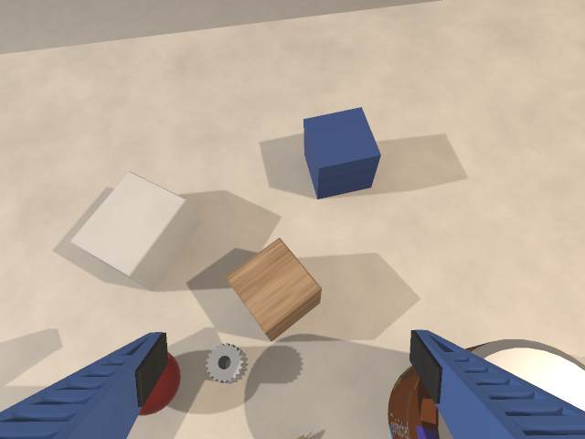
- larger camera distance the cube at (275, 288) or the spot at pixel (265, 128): The spot at pixel (265, 128)
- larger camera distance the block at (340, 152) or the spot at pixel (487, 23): The spot at pixel (487, 23)
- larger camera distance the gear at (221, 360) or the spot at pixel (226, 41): The spot at pixel (226, 41)
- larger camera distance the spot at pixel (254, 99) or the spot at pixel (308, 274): The spot at pixel (254, 99)
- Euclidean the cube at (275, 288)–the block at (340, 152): 112 mm
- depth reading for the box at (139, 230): 254 mm
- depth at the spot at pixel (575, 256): 275 mm
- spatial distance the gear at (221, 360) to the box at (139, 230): 106 mm
